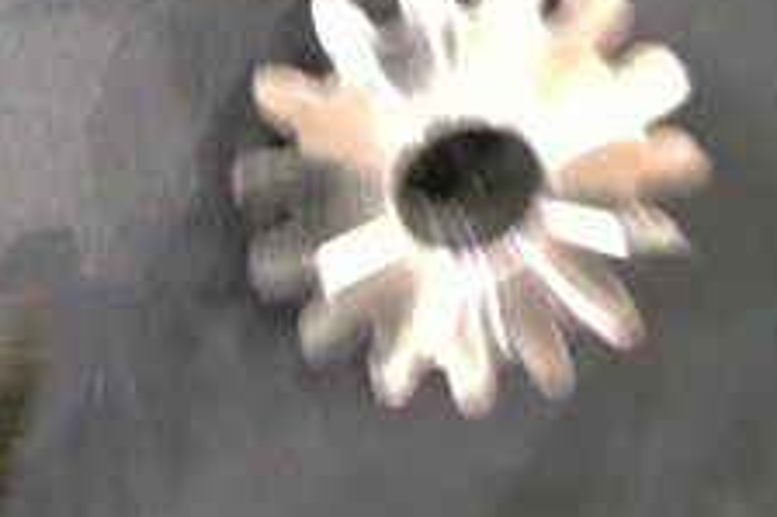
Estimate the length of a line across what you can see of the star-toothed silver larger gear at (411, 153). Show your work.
Physical span ≈ 4.4 cm
Edge pixels: (253, 80), (634, 256)
Apparent span = sqrt((634 - 253)^2 + (256 - 80)^2) = 420 px
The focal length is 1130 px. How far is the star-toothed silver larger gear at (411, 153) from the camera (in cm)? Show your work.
Distance = focal length * physical span / apparent span = 1130 * 4.4 / 420 = 11.8 cm
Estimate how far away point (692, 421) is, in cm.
16.3
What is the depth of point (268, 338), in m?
0.157
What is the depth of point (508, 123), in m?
0.115
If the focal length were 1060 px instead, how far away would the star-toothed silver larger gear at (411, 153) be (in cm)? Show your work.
Distance = focal length * physical span / apparent span = 1060 * 4.4 / 420 = 11.1 cm
